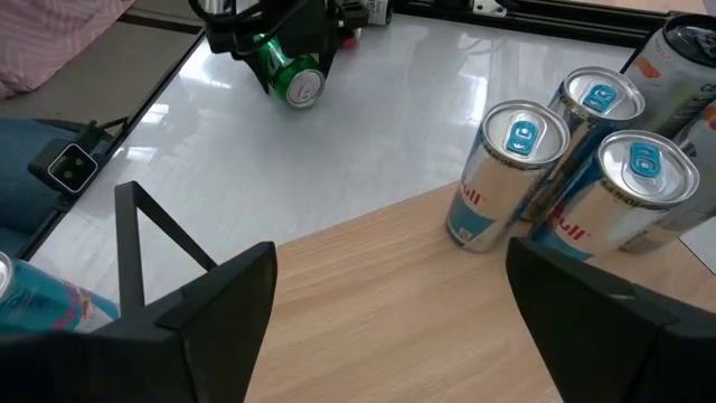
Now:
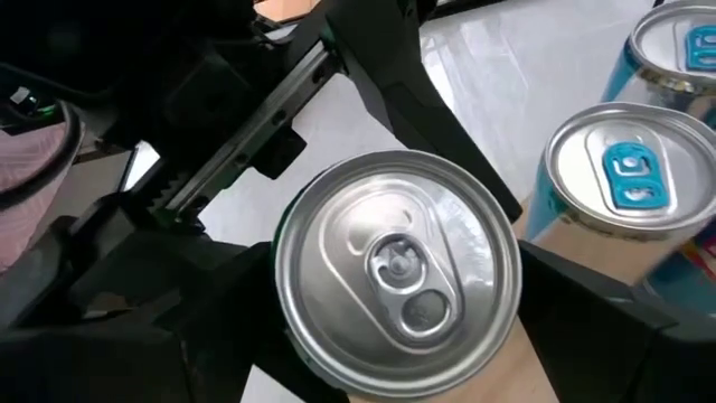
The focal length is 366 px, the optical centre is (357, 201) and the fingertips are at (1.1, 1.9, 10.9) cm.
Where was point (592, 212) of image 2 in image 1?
[494, 146]
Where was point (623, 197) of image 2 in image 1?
[512, 145]
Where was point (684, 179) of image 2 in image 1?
[544, 147]
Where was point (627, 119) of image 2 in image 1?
[535, 112]
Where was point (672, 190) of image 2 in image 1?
[536, 149]
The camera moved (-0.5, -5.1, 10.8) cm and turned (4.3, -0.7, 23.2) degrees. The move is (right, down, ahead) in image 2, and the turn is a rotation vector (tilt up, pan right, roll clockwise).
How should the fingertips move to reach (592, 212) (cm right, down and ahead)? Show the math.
In image 1: (494, 146)
Lens distortion: small
With the camera's turn undone = (494, 146) rotated by (-4.3, 0.7, -23.2) degrees = (470, 123)
Disparity in x = 470 - 592 = -122 px
Pixels from centre = 470 - 357 = 113 px
Depth = (focal length * move right - pixels from centre * move ahead) / disparity = (366 * (-0.5) - 113 * 10.8) / (-122) = (-183 - 1220.4) / (-122) = -1403.4 / (-122) = 11.5 cm
Right of the camera = (x - centre x) * depth / focal length = (592 - 357) * 11.5 / 366 = 7.4 cm
Down from the camera = (y - centre y) * depth / focal length = (212 - 201) * 11.5 / 366 = 0.3 cm
Offset = (right, down, depth) - fingertips = (7.4, 0.3, 11.5) - (1.1, 1.9, 10.9) = (6.3, -1.6, 0.6) cm
Between the fingers? no
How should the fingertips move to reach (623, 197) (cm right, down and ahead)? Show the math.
In image 1: (512, 145)
Lens distortion: small
With the camera's turn undone = (512, 145) rotated by (-4.3, 0.7, -23.2) degrees = (486, 115)
Disparity in x = 486 - 623 = -137 px
Pixels from centre = 486 - 357 = 129 px
Depth = (focal length * move right - pixels from centre * move ahead) / disparity = (366 * (-0.5) - 129 * 10.8) / (-137) = (-183 - 1393.2) / (-137) = -1576.2 / (-137) = 11.5 cm
Right of the camera = (x - centre x) * depth / focal length = (623 - 357) * 11.5 / 366 = 8.4 cm
Down from the camera = (y - centre y) * depth / focal length = (197 - 201) * 11.5 / 366 = -0.1 cm
Offset = (right, down, depth) - fingertips = (8.4, -0.1, 11.5) - (1.1, 1.9, 10.9) = (7.3, -2.0, 0.6) cm
Between the fingers? no
